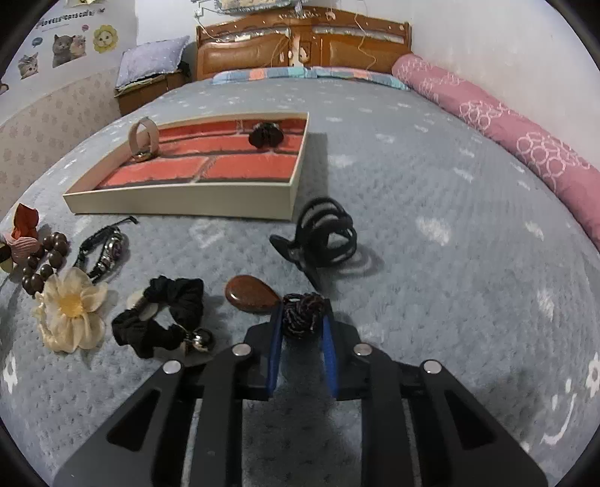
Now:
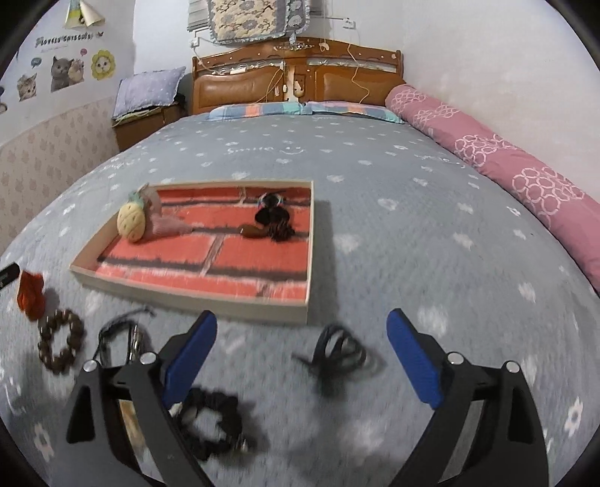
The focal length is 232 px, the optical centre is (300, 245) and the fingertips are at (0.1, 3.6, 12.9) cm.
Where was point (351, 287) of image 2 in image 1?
[343, 192]
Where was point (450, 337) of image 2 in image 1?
[454, 247]
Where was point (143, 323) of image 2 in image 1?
[125, 230]
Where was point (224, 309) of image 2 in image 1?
[205, 202]
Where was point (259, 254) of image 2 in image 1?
[250, 167]
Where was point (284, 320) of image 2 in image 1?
[268, 217]
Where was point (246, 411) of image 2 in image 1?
[211, 308]
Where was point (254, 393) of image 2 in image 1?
[225, 288]
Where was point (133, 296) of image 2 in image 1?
[120, 211]
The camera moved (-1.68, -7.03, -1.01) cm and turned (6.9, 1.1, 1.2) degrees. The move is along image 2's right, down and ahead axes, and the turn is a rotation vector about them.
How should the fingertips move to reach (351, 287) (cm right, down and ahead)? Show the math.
Match in image 1: (343, 192)
Lens distortion: small
Corrected for the turn = (343, 192) rotated by (-6.9, -1.1, -1.2) degrees = (337, 220)
Disparity in y = 220 - 287 = -67 px
Pixels from centre = 220 - 245 = -25 px
Depth = (focal length * move down - pixels from centre * move ahead) / disparity = (232 * (-7.03) - (-25) * (-1.01)) / (-67) = (-1630.96 - 25.25) / (-67) = -1656.21 / (-67) = 24.7 cm
Right of the camera = (x - centre x) * depth / focal length = (351 - 300) * 24.7 / 232 = 5.4 cm
Down from the camera = (y - centre y) * depth / focal length = (287 - 245) * 24.7 / 232 = 4.5 cm
Offset = (right, down, depth) - fingertips = (5.4, 4.5, 24.7) - (0.1, 3.6, 12.9) = (5.3, 0.9, 11.8) cm
Between the fingers? no
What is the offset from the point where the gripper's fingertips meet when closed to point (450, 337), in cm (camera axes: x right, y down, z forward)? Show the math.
Match in image 1: (454, 247)
Lens distortion: too large to triangulate
Depth: about 17.7 cm
Right of the camera: about 14.5 cm
Down from the camera: about 8.9 cm
Offset = (right, down, depth) - fingertips = (14.5, 8.9, 17.7) - (0.1, 3.6, 12.9) = (14.4, 5.3, 4.8) cm
Between the fingers? no
